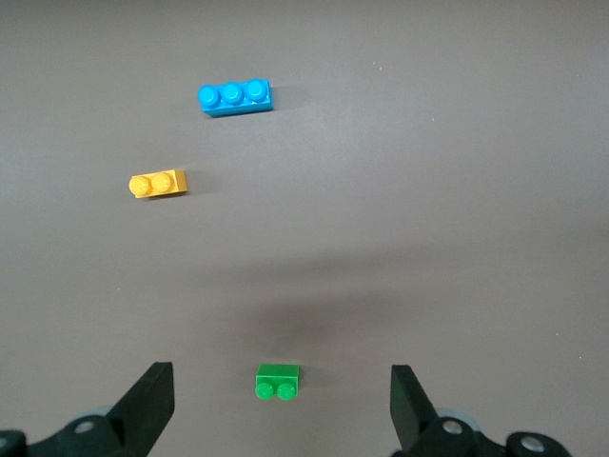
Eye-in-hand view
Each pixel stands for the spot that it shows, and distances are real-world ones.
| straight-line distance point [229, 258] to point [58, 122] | 32.1 centimetres |
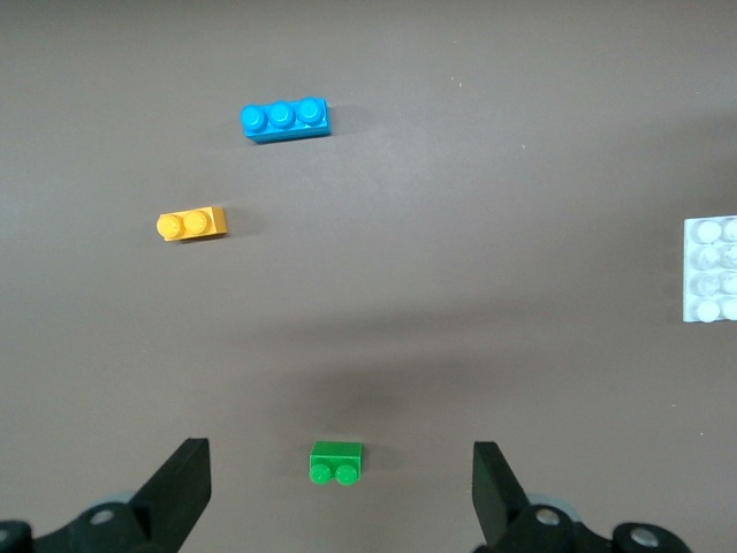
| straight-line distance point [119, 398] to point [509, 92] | 62.0 centimetres |
